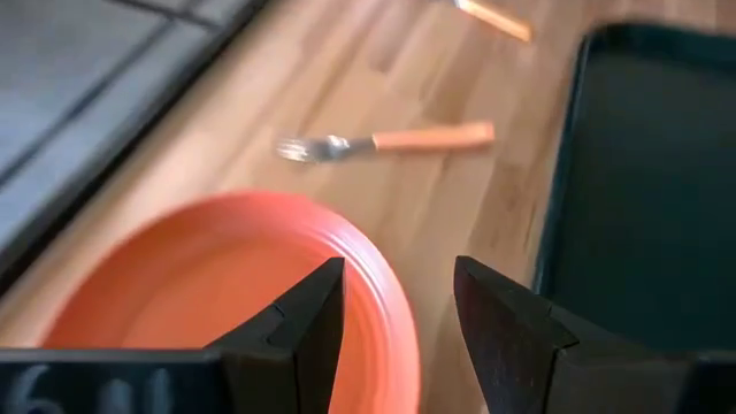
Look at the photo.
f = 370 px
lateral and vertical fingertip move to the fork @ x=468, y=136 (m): 0.079 to the right; 0.003 up
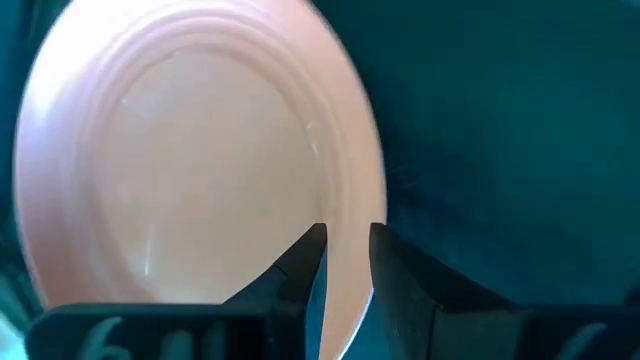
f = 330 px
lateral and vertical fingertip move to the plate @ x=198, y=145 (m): 0.087 to the left; 0.009 up
